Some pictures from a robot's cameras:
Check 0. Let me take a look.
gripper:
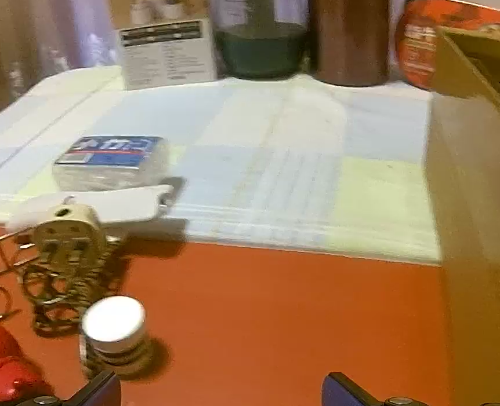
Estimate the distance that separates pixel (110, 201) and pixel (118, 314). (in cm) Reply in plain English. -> Looks like 10.7 cm.
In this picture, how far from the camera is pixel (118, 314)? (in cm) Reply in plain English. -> It's roughly 19.9 cm from the lens.
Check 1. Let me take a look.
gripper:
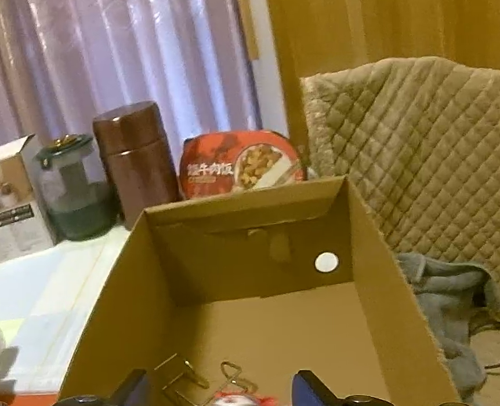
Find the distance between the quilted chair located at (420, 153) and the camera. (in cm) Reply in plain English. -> About 69.9 cm.
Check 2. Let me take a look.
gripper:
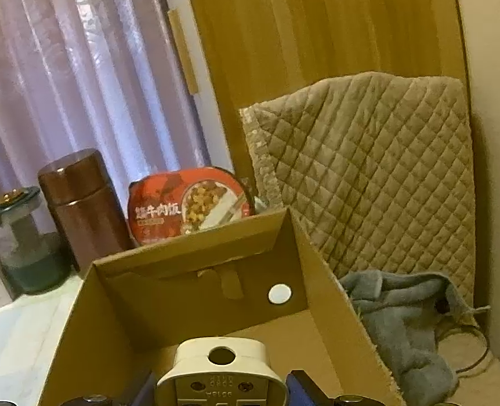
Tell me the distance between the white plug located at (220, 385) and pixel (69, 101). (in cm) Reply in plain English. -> Estimated: 148.2 cm.
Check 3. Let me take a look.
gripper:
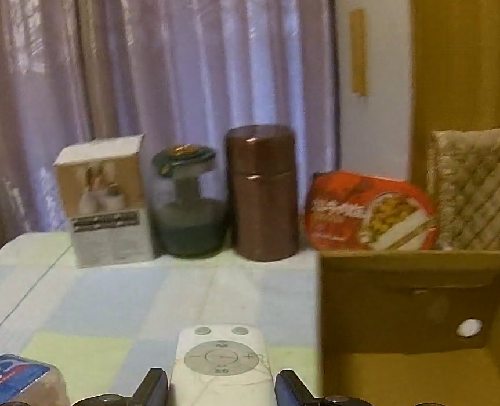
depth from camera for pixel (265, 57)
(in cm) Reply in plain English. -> I'd say 140.0 cm.
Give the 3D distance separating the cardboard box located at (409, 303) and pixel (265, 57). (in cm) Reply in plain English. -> They're about 115.1 cm apart.
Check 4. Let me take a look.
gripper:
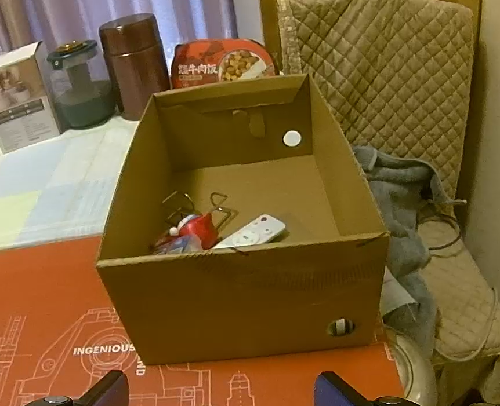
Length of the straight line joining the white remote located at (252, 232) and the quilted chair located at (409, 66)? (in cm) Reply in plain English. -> ~57.9 cm
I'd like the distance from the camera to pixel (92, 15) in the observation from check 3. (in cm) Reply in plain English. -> That's 134.1 cm.
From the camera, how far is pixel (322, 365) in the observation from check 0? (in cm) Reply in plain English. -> About 20.5 cm from the camera.
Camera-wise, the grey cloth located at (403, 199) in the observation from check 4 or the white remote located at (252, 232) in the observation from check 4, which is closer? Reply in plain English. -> The white remote is the nearer one.
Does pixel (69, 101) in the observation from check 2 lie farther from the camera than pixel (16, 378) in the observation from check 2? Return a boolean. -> True
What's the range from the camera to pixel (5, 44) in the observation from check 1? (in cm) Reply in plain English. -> 131.9 cm from the camera.
